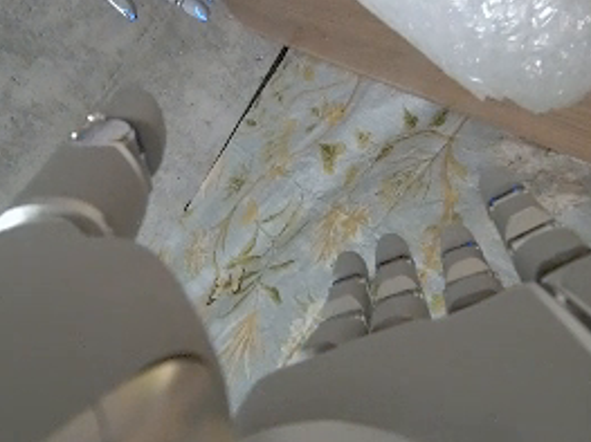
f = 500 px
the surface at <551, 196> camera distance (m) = 0.460
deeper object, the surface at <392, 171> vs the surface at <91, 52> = surface at <91, 52>
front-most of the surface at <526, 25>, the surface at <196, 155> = surface at <526, 25>
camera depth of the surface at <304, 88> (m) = 0.842
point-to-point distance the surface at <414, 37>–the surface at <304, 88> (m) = 0.645
